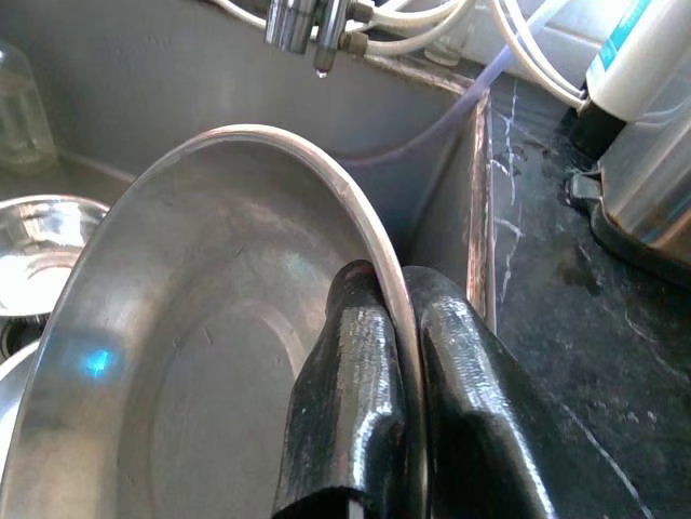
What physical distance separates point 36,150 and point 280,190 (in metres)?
0.474

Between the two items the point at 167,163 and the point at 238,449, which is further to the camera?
the point at 167,163

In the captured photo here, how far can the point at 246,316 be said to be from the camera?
6.12 inches

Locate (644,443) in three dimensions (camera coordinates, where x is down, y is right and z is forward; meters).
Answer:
(0.056, 0.089, 0.129)

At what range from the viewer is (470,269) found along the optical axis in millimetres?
179

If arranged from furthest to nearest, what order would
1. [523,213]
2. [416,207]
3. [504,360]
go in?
1. [416,207]
2. [523,213]
3. [504,360]

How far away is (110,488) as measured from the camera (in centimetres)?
17.1

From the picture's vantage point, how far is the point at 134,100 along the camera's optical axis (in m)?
0.449

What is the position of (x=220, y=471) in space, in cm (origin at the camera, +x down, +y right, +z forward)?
(7.0, -4.1, 14.1)

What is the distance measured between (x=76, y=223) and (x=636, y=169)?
0.438 m

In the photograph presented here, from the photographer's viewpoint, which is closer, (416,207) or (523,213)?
(523,213)

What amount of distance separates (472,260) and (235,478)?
0.122 m

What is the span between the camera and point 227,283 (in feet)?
0.548

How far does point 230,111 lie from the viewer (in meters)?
0.425

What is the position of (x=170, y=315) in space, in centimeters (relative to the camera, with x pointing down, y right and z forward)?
(2.5, -7.6, 18.5)

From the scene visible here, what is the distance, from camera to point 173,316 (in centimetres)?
18.4

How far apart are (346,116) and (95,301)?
0.890ft

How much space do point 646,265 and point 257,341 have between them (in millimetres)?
179

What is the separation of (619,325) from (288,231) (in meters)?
0.132

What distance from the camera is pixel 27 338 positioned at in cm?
35.3

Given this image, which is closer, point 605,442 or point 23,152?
point 605,442

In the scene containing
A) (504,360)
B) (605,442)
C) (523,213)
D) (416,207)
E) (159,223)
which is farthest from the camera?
(416,207)

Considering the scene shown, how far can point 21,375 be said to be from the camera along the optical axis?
0.295 meters
